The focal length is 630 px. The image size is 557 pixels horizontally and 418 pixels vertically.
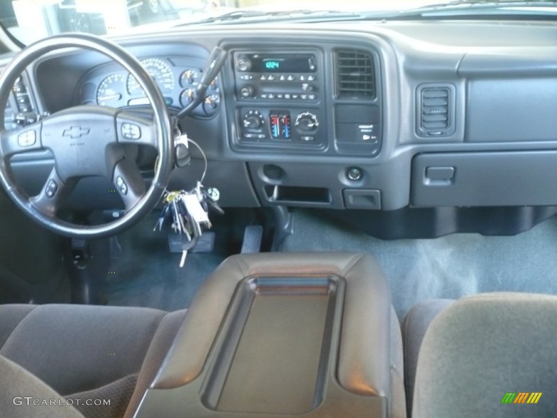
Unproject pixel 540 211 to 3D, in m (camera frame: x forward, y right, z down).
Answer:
(1.99, 0.82, 0.01)

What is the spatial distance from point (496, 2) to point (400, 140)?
501mm

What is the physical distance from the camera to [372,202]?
73.0 inches

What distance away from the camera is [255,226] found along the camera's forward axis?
7.38ft

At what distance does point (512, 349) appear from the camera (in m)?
0.67

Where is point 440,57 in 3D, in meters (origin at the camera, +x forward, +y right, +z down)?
(1.58, 0.40, -0.38)

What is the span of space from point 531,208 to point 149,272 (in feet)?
4.36

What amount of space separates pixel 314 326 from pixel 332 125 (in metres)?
0.68

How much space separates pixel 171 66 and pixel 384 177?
0.66 metres

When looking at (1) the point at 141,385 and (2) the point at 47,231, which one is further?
(2) the point at 47,231

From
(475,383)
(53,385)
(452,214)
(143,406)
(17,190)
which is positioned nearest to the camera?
(475,383)

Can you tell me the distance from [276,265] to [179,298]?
95 centimetres

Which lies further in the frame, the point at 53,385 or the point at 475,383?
the point at 53,385

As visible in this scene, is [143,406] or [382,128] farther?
[382,128]

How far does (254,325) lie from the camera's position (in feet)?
3.93

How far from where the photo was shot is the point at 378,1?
191cm

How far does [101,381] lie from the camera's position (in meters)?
1.25

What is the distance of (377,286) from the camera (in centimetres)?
124

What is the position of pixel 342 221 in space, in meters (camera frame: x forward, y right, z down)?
(2.26, 0.23, 0.05)

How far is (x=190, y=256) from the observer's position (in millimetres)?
2311

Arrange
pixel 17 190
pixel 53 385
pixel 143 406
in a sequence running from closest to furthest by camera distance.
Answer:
pixel 143 406 → pixel 53 385 → pixel 17 190

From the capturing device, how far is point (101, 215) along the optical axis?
2.29 metres

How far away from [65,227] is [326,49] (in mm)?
772
